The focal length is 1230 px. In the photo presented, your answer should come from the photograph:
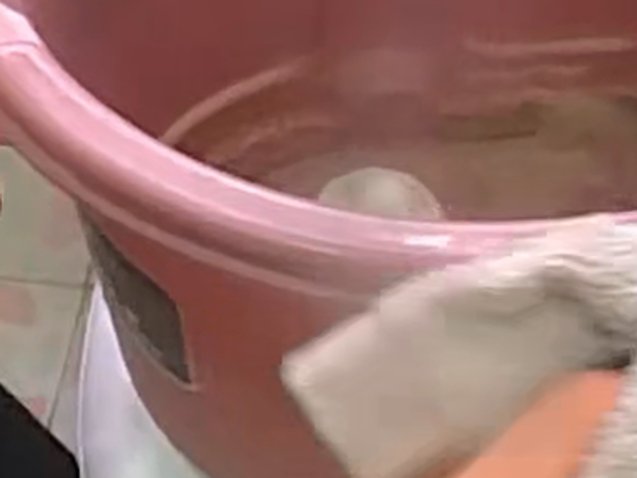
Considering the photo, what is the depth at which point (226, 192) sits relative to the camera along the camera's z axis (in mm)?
243

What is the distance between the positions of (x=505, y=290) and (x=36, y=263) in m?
0.838

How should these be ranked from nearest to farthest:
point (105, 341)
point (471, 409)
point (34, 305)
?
1. point (471, 409)
2. point (105, 341)
3. point (34, 305)

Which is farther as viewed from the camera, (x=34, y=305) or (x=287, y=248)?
(x=34, y=305)

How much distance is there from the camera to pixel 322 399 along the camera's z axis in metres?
0.233

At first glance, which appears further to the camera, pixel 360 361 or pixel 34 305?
pixel 34 305

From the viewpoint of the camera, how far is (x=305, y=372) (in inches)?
9.31

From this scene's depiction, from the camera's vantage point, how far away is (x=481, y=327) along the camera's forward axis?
230 mm

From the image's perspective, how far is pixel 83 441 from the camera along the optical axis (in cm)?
49.5

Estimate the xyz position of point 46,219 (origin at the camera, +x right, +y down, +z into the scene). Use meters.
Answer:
(-0.224, -0.016, 1.025)

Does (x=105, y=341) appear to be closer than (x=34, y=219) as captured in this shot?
Yes

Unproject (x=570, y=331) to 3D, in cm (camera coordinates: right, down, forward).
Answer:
(4.7, 1.7, 22.7)

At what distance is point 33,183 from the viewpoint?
100.6 centimetres

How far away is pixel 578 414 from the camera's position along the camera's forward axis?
0.715 ft

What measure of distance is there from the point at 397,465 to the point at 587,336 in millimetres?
43

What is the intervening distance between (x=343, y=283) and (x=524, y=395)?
0.138 feet

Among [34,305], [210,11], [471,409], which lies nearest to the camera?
[471,409]

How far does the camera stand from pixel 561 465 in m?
0.213

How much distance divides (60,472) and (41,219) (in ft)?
1.103

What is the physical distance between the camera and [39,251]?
40.31 inches

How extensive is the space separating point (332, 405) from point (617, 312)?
56 mm

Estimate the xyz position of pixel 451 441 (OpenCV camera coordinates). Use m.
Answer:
(0.025, 0.037, 0.226)

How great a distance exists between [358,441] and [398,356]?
0.70 inches
